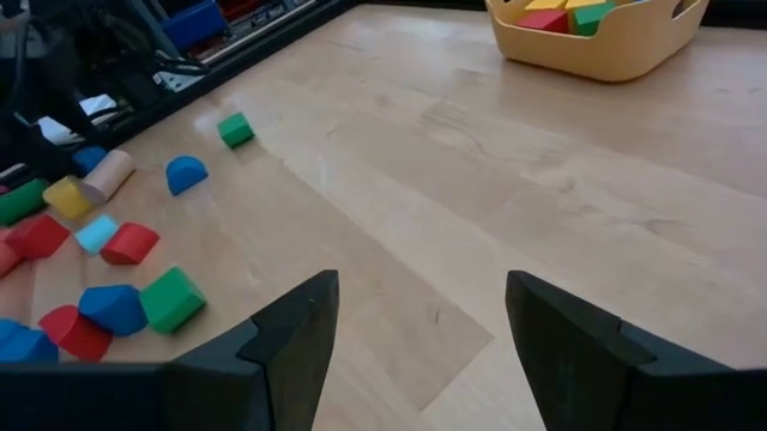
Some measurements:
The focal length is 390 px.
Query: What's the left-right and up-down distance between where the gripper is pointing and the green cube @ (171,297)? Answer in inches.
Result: left by 5.6, down by 3.0
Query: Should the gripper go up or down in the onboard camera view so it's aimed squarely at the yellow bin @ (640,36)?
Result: up
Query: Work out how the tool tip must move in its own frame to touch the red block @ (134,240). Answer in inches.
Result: left by 8.5, down by 2.9, forward by 7.7
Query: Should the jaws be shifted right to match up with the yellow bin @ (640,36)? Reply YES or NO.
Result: YES
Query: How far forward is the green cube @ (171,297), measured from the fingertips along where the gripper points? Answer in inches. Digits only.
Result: 4.4
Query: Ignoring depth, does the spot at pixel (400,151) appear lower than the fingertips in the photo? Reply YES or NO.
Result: NO
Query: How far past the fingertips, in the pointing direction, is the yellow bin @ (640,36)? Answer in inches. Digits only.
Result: 7.1
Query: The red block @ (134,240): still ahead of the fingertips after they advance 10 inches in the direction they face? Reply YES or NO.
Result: NO
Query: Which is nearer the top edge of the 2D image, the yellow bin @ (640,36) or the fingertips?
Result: the yellow bin @ (640,36)
